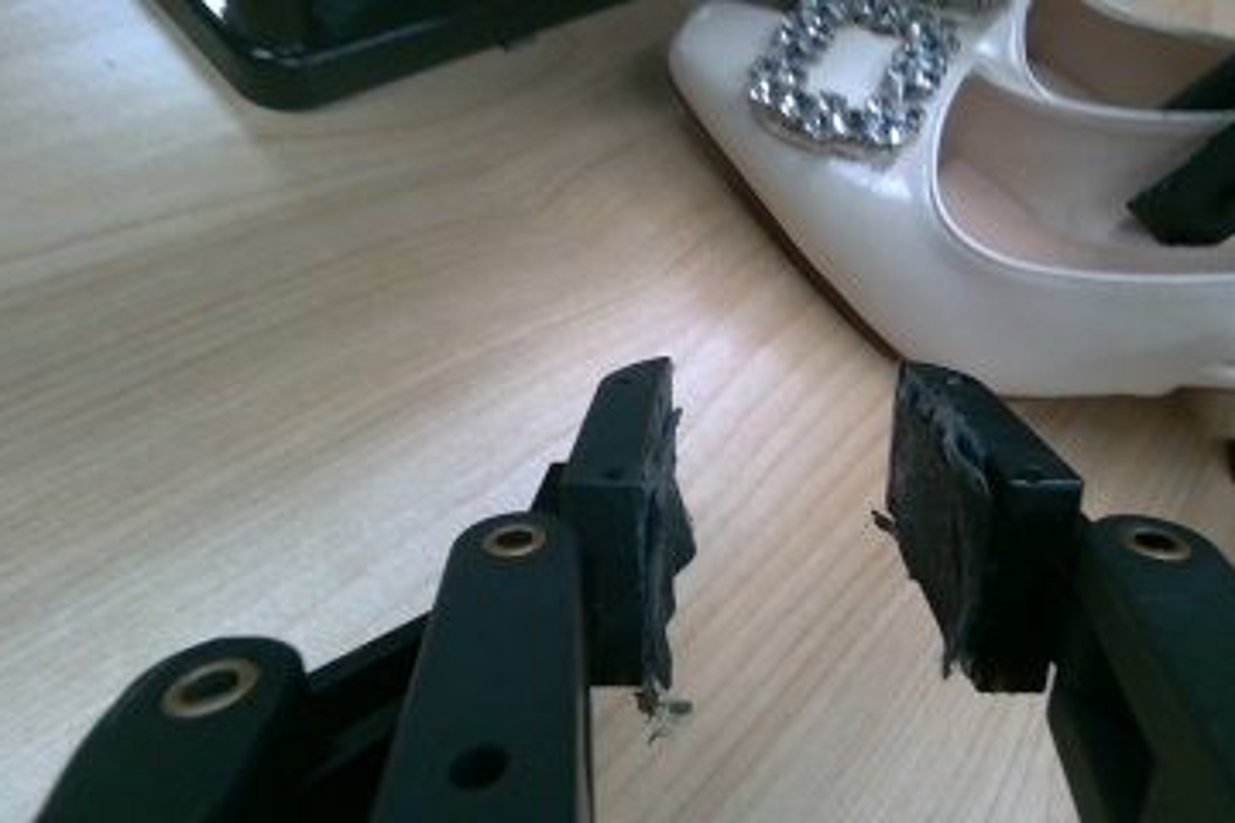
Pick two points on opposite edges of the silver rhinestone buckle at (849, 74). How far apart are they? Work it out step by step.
Physical size ≈ 4.1 cm
Edges: (761, 57), (933, 91)
Size in pixels = √((933 - 761)² + (91 - 57)²) = 175 px
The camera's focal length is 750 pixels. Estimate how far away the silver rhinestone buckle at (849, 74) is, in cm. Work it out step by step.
Distance = focal length × physical size / size in pixels = 750 × 4.1 / 175 = 17.6 cm
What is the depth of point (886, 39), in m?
0.182
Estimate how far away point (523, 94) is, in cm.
19.7
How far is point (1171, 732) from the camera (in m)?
0.055
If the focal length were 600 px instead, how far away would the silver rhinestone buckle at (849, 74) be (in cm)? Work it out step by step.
Distance = focal length × physical size / size in pixels = 600 × 4.1 / 175 = 14.1 cm
